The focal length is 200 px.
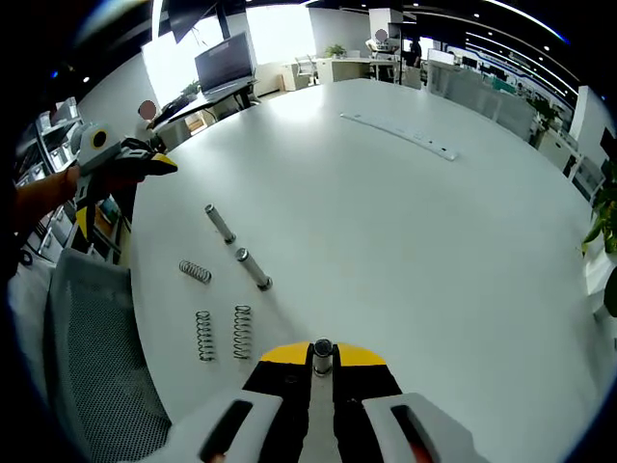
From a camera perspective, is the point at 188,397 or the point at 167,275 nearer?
the point at 188,397

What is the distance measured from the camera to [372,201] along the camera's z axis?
10.02 inches

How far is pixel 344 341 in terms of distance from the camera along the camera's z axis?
0.536ft

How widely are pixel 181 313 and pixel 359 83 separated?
3.487 ft

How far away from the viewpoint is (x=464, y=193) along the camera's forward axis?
0.249m

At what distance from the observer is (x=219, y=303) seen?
0.196 metres

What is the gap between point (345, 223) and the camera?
23.8 cm

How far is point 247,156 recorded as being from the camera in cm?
36.7

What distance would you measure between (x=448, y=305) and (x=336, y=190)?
0.656 feet

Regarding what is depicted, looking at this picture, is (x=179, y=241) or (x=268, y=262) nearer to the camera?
(x=268, y=262)

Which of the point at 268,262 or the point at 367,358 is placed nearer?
the point at 367,358

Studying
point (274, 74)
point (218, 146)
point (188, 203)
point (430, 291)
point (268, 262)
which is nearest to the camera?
point (430, 291)

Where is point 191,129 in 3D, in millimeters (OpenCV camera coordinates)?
(-2343, -2173, 2791)

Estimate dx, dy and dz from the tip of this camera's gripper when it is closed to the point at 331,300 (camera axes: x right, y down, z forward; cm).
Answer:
(0.8, -1.2, 6.2)

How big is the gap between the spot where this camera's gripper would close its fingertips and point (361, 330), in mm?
55

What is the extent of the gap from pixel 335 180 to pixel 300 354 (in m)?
0.247

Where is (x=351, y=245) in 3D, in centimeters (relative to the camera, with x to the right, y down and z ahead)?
(3.6, -0.2, 21.9)

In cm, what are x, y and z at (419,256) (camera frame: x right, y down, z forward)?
(11.0, 1.0, 20.1)

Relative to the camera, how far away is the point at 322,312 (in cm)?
18.1

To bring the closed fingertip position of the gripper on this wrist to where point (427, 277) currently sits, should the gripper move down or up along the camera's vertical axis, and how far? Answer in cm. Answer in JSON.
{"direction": "up", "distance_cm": 3.1}

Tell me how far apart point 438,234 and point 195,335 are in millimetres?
297

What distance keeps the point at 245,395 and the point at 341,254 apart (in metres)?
0.173

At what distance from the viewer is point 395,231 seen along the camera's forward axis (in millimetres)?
223

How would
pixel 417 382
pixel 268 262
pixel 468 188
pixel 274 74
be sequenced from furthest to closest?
1. pixel 274 74
2. pixel 468 188
3. pixel 268 262
4. pixel 417 382

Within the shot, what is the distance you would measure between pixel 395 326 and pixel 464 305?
0.079m

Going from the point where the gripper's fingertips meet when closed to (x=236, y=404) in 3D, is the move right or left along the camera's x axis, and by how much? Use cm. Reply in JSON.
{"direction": "left", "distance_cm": 3.2}

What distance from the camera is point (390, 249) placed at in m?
0.211
